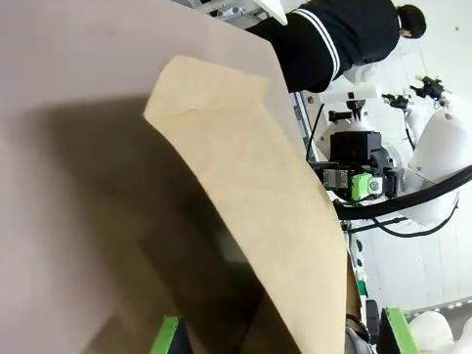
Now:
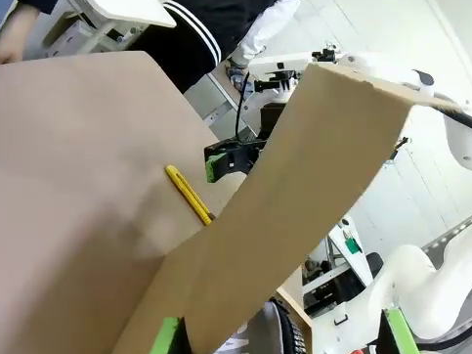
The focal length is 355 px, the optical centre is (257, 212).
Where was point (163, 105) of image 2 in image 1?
[279, 105]
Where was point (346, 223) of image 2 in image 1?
[360, 264]
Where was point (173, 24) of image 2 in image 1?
[285, 23]
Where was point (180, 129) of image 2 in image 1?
[288, 135]
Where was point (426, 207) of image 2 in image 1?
[432, 274]
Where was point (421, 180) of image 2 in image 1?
[437, 247]
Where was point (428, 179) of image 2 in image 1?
[444, 248]
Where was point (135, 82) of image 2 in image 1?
[265, 74]
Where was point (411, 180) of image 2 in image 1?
[429, 244]
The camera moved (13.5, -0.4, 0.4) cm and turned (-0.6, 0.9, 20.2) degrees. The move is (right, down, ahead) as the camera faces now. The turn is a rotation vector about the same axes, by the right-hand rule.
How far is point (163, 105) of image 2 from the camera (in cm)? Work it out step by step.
Same point in image 1: (279, 105)
Lens distortion: too large to triangulate
Estimated depth ≈ 62.6 cm
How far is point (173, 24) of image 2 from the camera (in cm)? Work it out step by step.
Same point in image 1: (285, 23)
Lens distortion: too large to triangulate
Estimated depth ≈ 106.7 cm
